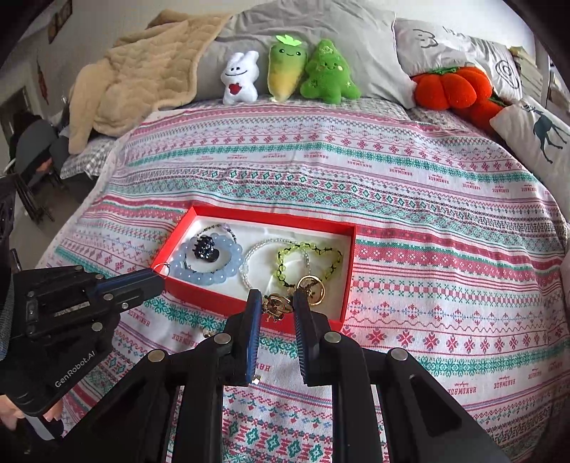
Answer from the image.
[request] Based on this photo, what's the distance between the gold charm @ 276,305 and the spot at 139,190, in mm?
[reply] Around 385 millimeters.
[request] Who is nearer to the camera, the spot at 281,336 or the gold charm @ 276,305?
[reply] The gold charm @ 276,305, I think.
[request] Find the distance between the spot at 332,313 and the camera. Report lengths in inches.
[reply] It's 6.0 inches away.
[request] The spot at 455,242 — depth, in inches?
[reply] It's about 8.3 inches away.
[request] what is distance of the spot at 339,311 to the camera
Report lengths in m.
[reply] 0.152 meters from the camera.
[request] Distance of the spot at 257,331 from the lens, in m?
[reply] The depth is 0.085 meters.
